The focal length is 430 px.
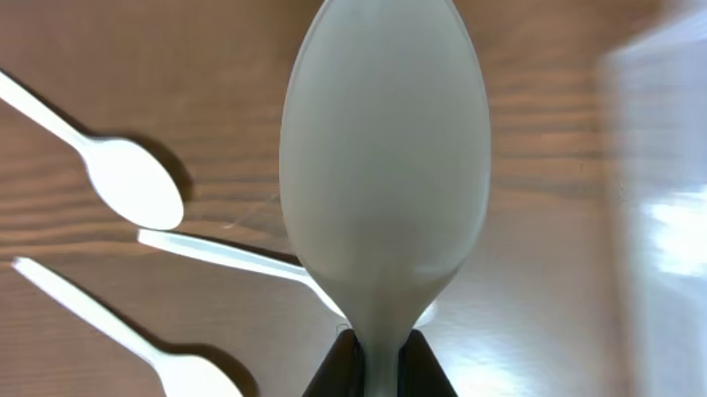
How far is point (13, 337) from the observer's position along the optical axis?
269 millimetres

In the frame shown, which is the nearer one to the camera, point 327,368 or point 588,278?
point 327,368

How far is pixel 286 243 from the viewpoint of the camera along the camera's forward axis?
0.806ft

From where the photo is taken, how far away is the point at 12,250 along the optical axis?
0.260 m

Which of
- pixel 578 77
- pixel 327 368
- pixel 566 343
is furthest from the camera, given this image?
pixel 566 343

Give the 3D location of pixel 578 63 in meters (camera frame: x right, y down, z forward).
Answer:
(0.118, -0.071, 0.220)

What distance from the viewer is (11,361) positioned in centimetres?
27.1

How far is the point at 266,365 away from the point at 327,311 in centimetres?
5.1

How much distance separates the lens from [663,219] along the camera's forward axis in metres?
0.227

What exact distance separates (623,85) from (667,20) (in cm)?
3.9

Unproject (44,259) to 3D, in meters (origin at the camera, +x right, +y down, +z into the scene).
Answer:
(-0.180, 0.036, 0.260)

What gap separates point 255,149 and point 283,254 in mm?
61

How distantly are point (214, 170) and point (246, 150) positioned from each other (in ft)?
0.070

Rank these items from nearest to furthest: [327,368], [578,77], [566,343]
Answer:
1. [327,368]
2. [578,77]
3. [566,343]

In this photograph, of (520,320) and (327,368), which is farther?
(520,320)

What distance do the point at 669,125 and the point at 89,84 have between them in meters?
0.314

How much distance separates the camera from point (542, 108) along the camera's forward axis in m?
0.224

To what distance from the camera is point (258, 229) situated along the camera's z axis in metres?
0.246

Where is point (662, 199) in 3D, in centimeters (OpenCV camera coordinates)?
(16.8, 0.1, 22.5)

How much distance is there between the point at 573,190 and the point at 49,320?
314mm

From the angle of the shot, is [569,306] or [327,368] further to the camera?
[569,306]

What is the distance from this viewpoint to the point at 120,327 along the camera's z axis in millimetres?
262

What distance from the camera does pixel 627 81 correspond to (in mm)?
218
